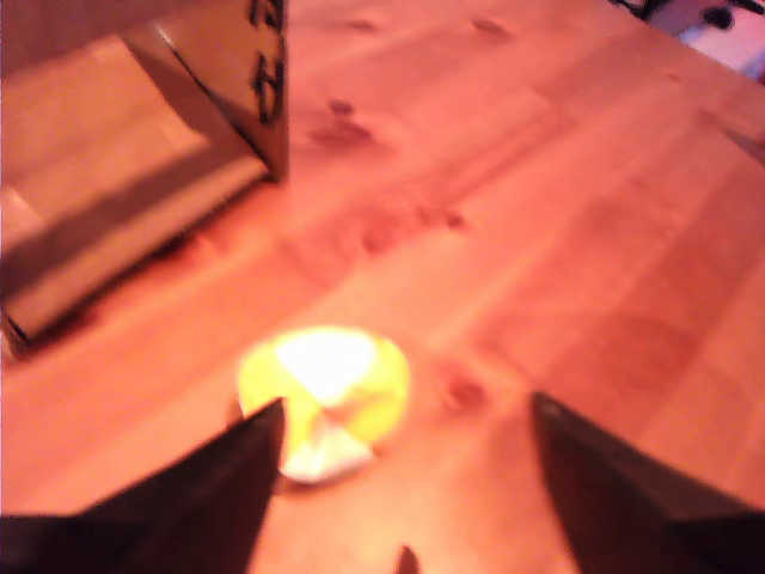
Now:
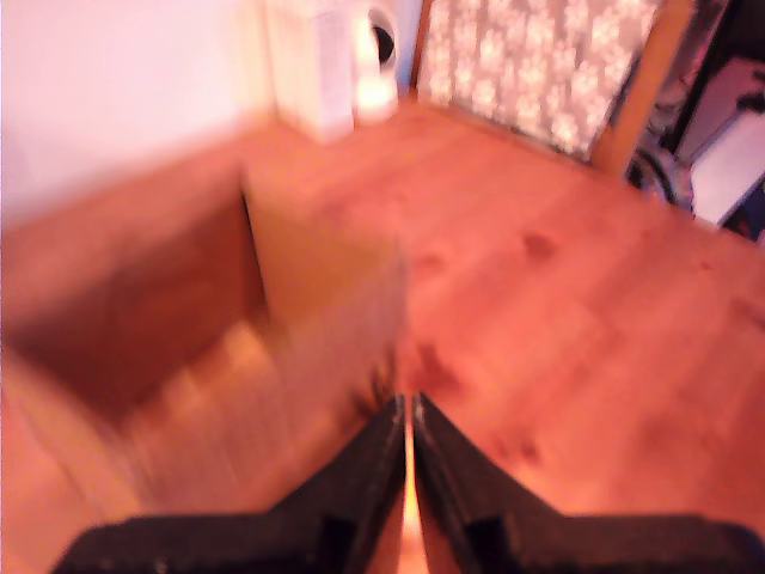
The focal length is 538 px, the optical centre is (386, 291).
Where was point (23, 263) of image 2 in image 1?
out of view
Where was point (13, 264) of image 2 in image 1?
out of view
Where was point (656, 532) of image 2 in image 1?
on the gripper
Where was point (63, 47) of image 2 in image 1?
out of view
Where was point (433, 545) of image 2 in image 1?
on the gripper
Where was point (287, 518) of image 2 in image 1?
on the gripper
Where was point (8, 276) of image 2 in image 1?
out of view
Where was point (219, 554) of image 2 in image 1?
on the gripper
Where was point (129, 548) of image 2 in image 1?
on the gripper
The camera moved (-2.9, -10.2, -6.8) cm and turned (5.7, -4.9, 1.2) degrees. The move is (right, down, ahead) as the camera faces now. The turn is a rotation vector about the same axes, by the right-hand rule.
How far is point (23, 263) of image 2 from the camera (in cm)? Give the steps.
In image 1: out of view, so can't triangulate
Depth by eye: about 44.1 cm
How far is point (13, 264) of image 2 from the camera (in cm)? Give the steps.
In image 1: out of view, so can't triangulate
Depth by eye: about 44.0 cm
